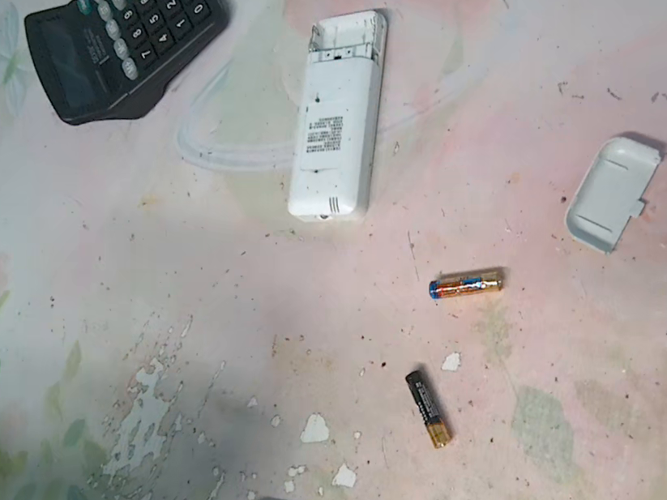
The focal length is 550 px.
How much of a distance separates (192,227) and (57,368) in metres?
0.165

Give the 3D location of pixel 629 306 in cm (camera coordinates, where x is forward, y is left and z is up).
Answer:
(25.7, -15.2, -2.5)

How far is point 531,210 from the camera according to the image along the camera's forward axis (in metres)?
0.305

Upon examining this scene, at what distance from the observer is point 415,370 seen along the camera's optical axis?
31.1 cm

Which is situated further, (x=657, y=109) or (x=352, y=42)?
(x=352, y=42)

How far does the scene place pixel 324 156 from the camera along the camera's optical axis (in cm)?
37.9

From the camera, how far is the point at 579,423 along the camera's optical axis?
25.5 centimetres

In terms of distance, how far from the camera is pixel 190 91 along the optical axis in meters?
0.498

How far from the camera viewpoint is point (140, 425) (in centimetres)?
44.0

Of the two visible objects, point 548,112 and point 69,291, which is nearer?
point 548,112

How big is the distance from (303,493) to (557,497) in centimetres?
16.3

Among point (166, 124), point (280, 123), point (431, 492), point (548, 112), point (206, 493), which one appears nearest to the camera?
point (431, 492)

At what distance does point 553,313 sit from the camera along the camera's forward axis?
28.0 cm

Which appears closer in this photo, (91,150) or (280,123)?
(280,123)

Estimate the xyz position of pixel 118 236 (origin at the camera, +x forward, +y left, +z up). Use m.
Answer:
(0.506, 0.160, 0.003)

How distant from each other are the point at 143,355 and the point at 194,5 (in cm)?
25.0

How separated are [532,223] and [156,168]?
12.38 inches

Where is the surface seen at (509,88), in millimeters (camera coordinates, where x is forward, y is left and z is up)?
(335, -107, 90)

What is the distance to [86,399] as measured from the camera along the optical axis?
48.0 cm

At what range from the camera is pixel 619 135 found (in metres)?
0.287

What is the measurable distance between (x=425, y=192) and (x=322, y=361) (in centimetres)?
12.0

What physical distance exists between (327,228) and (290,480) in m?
0.155

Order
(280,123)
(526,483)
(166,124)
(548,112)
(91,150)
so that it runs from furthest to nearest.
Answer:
(91,150) → (166,124) → (280,123) → (548,112) → (526,483)
